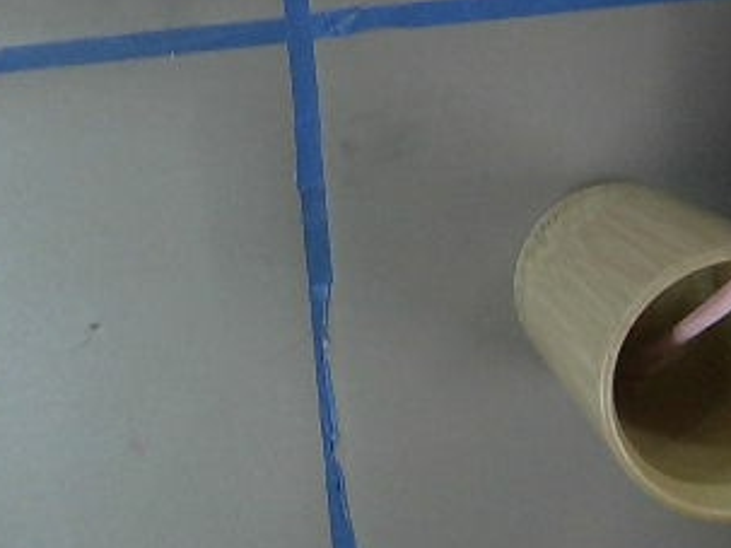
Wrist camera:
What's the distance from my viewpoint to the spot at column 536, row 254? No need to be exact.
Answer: 429 millimeters
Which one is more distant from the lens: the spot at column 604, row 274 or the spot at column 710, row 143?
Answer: The spot at column 710, row 143
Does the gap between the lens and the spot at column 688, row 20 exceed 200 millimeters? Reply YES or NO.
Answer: YES
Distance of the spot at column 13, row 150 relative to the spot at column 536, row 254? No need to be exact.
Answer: 207 millimeters
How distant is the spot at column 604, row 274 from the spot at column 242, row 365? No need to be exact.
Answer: 162 millimeters
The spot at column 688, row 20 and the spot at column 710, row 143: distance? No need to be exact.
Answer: 49 millimeters
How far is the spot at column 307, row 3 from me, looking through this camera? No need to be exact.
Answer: 426 millimeters
